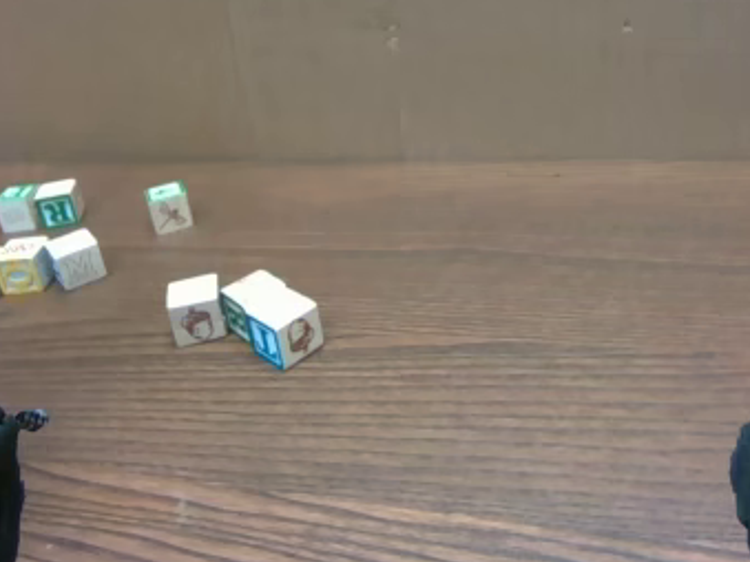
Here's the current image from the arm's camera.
- By how much, and which way, is the lettered cube @ (191, 297) off to the side of the gripper? (in inches)
- 4.9in to the left
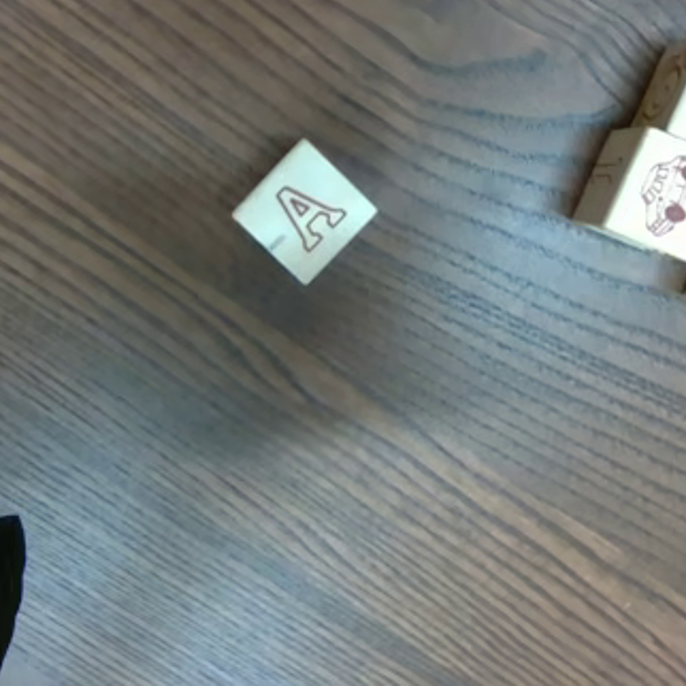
- By how much, and which way, is the cream cube @ (303, 214) off to the side of the gripper? (in inches)
- 0.3in to the left
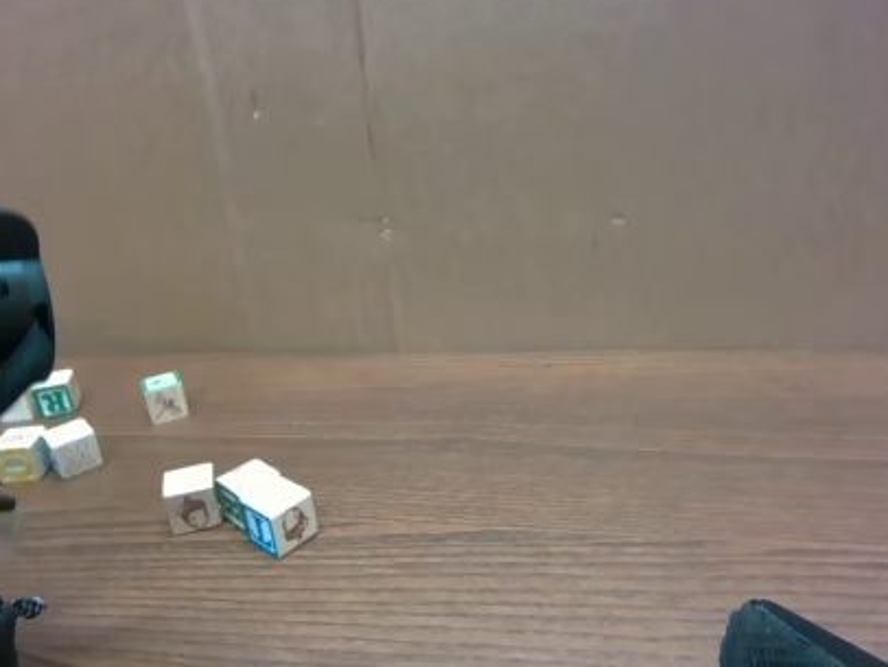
- By how much, and which way, is the lettered cube @ (278, 506) off to the side of the gripper? (in inches)
- 2.5in to the left
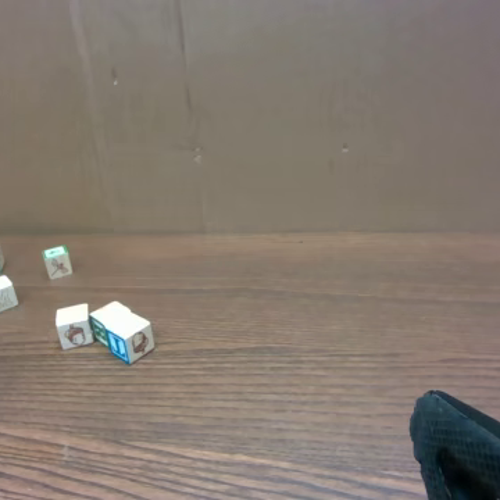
- By how much, and which way, is the lettered cube @ (71, 317) off to the side of the gripper? (in inches)
- 4.9in to the left
